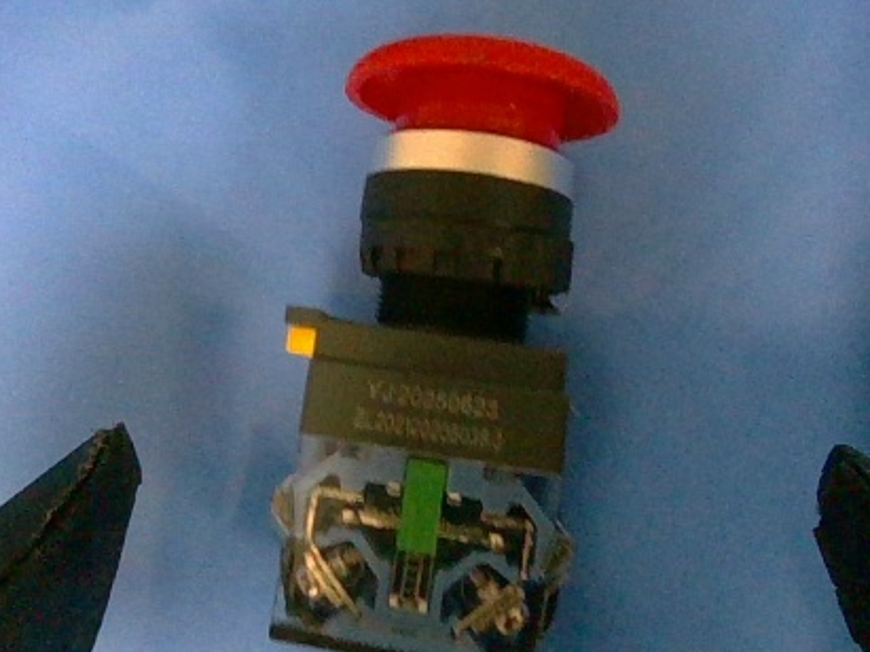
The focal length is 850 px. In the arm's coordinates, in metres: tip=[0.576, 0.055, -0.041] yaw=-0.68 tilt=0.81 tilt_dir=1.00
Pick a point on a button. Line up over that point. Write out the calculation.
Button: at (441, 377)
Going straight down, the gripper lands at: (461, 438)
Gap right in the picture ≈ -0.002 m
Gap up in the picture ≈ 0.007 m
Picture right, in the arm's axes = (cos(yaw), sin(yaw)) = (cos(-0.68), sin(-0.68)) = (0.778, -0.629)
Picture up, in the arm's axes = (-sin(yaw), cos(yaw)) = (0.629, 0.778)
Move = gap right × picture right + gap up × picture up = -0.002 × (0.778, -0.629) + 0.007 × (0.629, 0.778) = (0.003, 0.007) m
Goal = tip + move = (0.576, 0.055) + (0.003, 0.007) = (0.579, 0.062) m
Length of the move = √(0.003² + 0.007²) = 0.008 m
Lined up already (within 0.02 m)? 0.008 < 0.02, so yes
